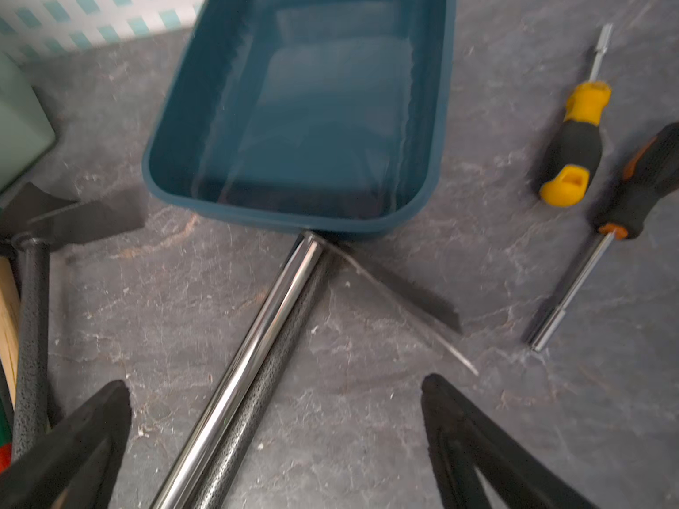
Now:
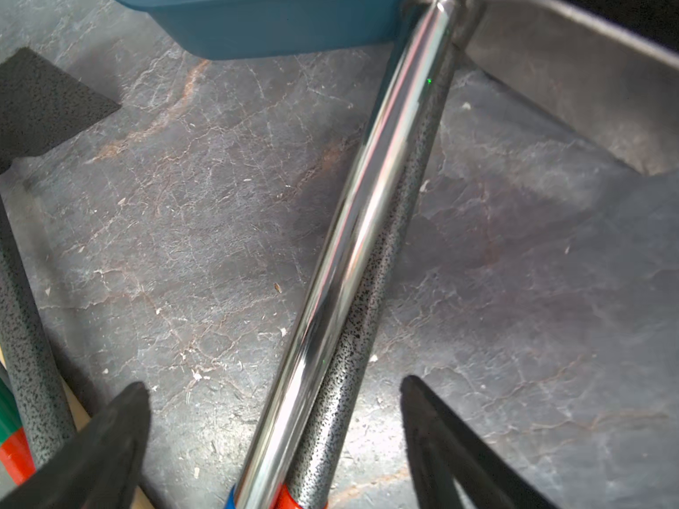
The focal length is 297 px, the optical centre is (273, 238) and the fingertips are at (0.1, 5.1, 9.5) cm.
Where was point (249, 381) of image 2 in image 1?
[175, 445]
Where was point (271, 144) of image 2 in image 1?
[229, 276]
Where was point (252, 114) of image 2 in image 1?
[222, 254]
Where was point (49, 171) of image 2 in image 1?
[85, 256]
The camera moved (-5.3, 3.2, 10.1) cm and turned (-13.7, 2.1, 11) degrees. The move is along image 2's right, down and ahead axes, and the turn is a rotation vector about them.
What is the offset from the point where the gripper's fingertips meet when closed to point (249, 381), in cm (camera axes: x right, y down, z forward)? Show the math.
In image 1: (175, 445)
Lens distortion: small, but non-square pixels can throw off triangulation
Estimated depth ≈ 18.6 cm
Right of the camera ≈ -1.5 cm
Down from the camera ≈ 8.4 cm
From the fingertips = (right, down, depth) - fingertips = (-1.5, 8.4, 18.6) - (0.1, 5.1, 9.5) = (-1.6, 3.3, 9.1) cm
Between the fingers? no
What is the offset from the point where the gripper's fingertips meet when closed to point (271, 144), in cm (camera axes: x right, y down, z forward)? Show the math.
In image 1: (229, 276)
Lens distortion: small, but non-square pixels can throw off triangulation
Estimated depth ≈ 19.6 cm
Right of the camera ≈ -0.1 cm
Down from the camera ≈ -5.8 cm
From the fingertips = (right, down, depth) - fingertips = (-0.1, -5.8, 19.6) - (0.1, 5.1, 9.5) = (-0.2, -10.9, 10.1) cm
Between the fingers? no
